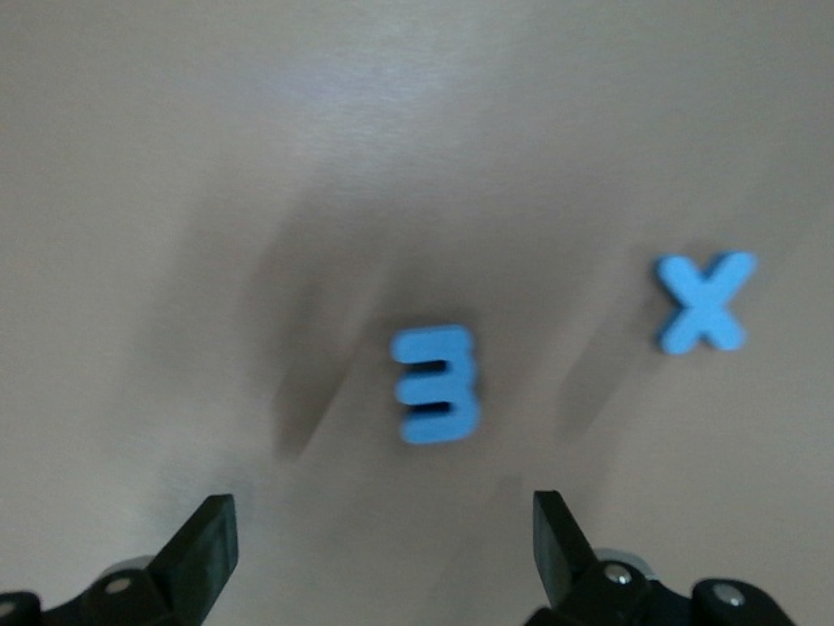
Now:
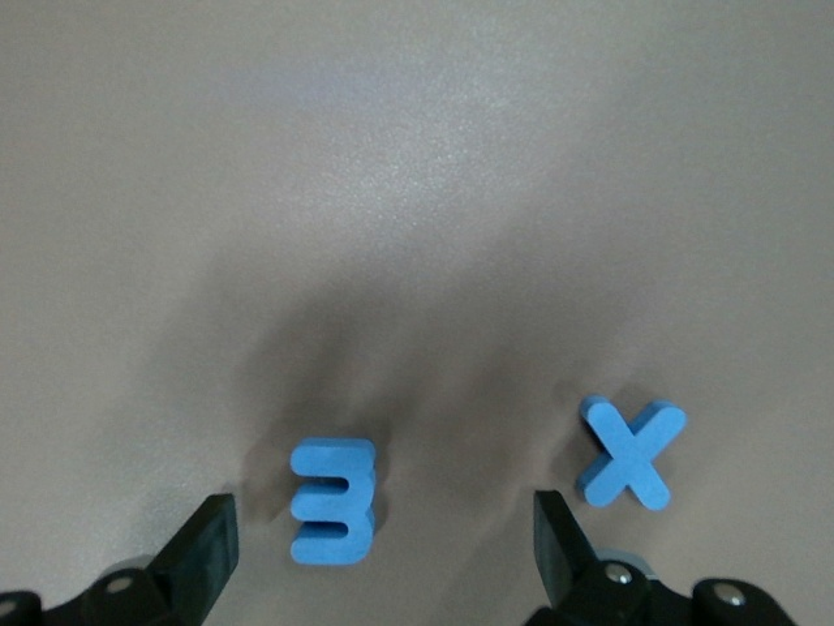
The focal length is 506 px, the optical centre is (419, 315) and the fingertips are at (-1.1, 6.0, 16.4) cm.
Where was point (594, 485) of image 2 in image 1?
[671, 336]
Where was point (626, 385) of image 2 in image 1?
[692, 239]
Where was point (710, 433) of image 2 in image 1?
[777, 273]
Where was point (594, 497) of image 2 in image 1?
[672, 346]
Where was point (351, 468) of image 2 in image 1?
[450, 350]
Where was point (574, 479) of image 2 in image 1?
[650, 332]
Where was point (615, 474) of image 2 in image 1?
[690, 322]
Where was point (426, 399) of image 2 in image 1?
[508, 278]
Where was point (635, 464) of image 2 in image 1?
[709, 311]
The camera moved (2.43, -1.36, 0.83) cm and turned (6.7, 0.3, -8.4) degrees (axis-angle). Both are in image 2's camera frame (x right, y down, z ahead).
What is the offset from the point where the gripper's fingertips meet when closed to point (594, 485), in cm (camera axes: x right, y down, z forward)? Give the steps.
In image 1: (671, 336)
Lens distortion: small
Without the rotation = (671, 336) rotated by (-6.7, -0.3, 8.4) degrees = (662, 433)
Shift in x = 662 - 594 = 68 px
Pixels from centre = 662 - 419 = 243 px
Depth = (focal length * move right - pixels from centre * move ahead) / shift = (506 * 2.43 - 243 * 0.83) / 68 = (1229.58 - 201.69) / 68 = 1027.89 / 68 = 15.1 cm
Right of the camera = (x - centre x) * depth / focal length = (594 - 419) * 15.1 / 506 = 5.2 cm
Down from the camera = (y - centre y) * depth / focal length = (485 - 315) * 15.1 / 506 = 5.1 cm
Offset = (right, down, depth) - fingertips = (5.2, 5.1, 15.1) - (-1.1, 6.0, 16.4) = (6.3, -0.9, -1.3) cm
Would the fingertips close on that exact spot? no
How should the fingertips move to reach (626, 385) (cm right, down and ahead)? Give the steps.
In image 1: (692, 239)
Lens distortion: small
Without the rotation = (692, 239) rotated by (-6.7, -0.3, 8.4) degrees = (691, 339)
Shift in x = 691 - 626 = 65 px
Pixels from centre = 691 - 419 = 272 px
Depth = (focal length * move right - pixels from centre * move ahead) / shift = (506 * 2.43 - 272 * 0.83) / 65 = (1229.58 - 225.76) / 65 = 1003.82 / 65 = 15.4 cm
Right of the camera = (x - centre x) * depth / focal length = (626 - 419) * 15.4 / 506 = 6.3 cm
Down from the camera = (y - centre y) * depth / focal length = (385 - 315) * 15.4 / 506 = 2.1 cm
Offset = (right, down, depth) - fingertips = (6.3, 2.1, 15.4) - (-1.1, 6.0, 16.4) = (7.4, -3.9, -1.0) cm
Would the fingertips close on that exact spot? no
